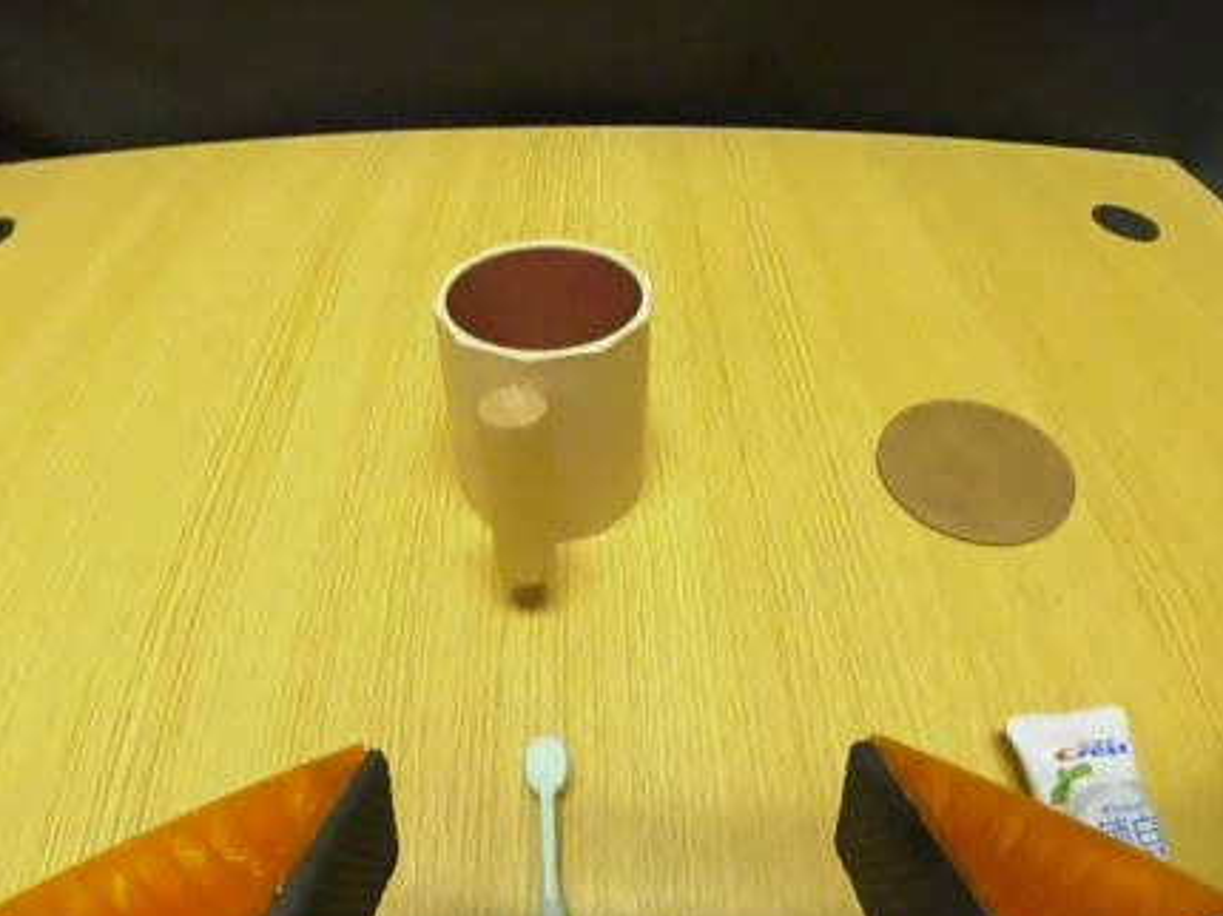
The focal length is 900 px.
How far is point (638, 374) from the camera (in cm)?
28.8
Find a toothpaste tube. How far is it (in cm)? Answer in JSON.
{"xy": [1070, 743], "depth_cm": 22.8}
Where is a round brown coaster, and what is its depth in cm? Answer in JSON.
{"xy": [982, 479], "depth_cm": 33.6}
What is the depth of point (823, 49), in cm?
58.7
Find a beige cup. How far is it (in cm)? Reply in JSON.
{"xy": [538, 308], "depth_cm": 31.9}
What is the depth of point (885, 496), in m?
0.330
